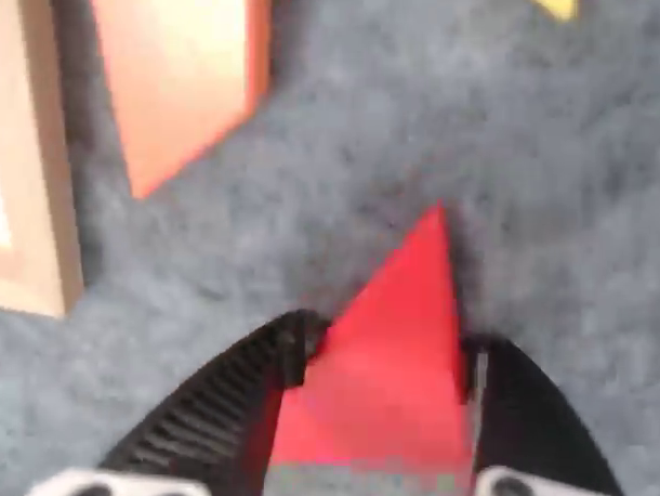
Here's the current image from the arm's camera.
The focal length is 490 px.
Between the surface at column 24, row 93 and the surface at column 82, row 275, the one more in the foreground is the surface at column 24, row 93.
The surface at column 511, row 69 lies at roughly 8 cm from the camera.
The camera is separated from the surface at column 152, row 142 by 9 cm.
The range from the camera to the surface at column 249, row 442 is 9 cm.
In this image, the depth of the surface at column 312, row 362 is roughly 11 cm.
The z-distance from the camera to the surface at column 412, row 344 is 11 cm.
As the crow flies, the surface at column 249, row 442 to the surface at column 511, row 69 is 8 cm.
